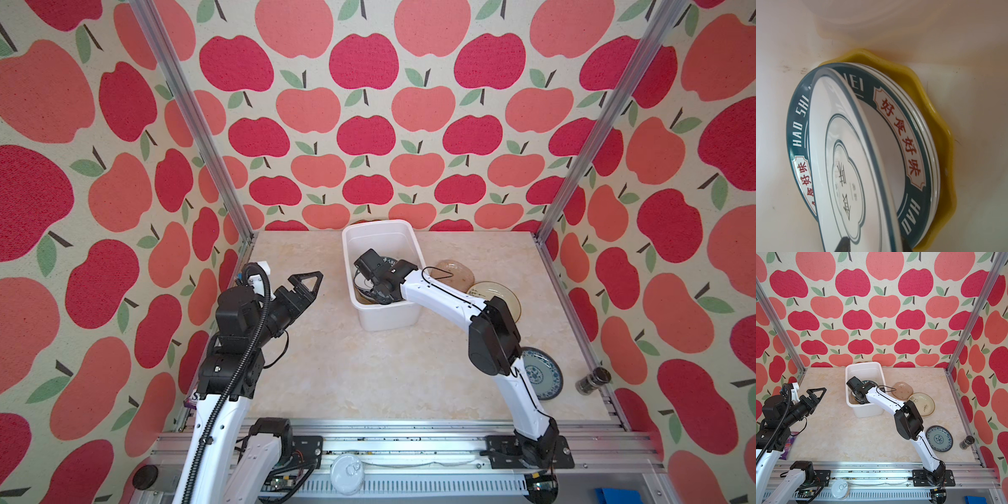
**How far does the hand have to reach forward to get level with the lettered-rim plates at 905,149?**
2.0 inches

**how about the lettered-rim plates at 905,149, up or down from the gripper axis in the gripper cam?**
up

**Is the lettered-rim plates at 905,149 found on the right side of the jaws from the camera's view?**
yes

